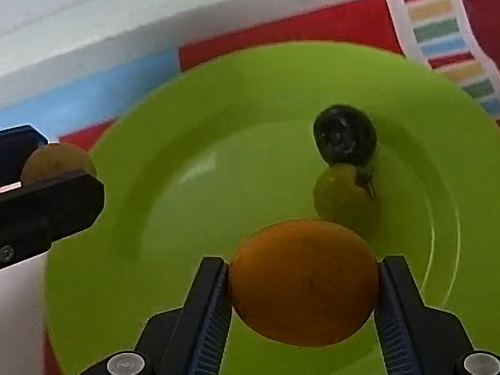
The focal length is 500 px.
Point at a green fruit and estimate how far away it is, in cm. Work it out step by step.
Pixel: (342, 191)
Edges: (316, 182), (380, 211)
Apparent size = √((380 − 316)² + (211 − 182)²) = 70 px
Physical size ≈ 3.0 cm
Distance from the camera = focal length × physical size / apparent size = 500 × 3.0 / 70 = 21.4 cm
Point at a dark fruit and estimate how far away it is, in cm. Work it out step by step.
Pixel: (342, 128)
Edges: (313, 131), (376, 138)
Apparent size = √((376 − 313)² + (138 − 131)²) = 63 px
Physical size ≈ 2.8 cm
Distance from the camera = focal length × physical size / apparent size = 500 × 2.8 / 63 = 22.2 cm
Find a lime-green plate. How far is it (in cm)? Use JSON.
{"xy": [215, 158], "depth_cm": 25.5}
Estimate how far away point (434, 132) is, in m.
0.229
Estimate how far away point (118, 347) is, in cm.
19.0
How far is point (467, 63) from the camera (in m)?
0.267
